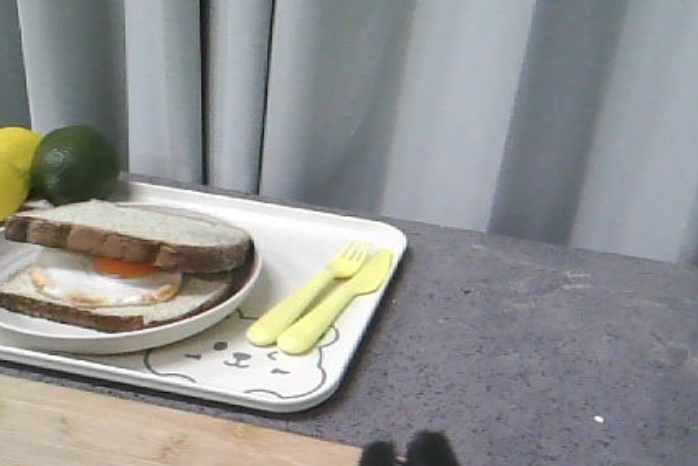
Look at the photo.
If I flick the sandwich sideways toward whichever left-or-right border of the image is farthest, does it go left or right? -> Right
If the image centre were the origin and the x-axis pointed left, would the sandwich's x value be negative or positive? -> Positive
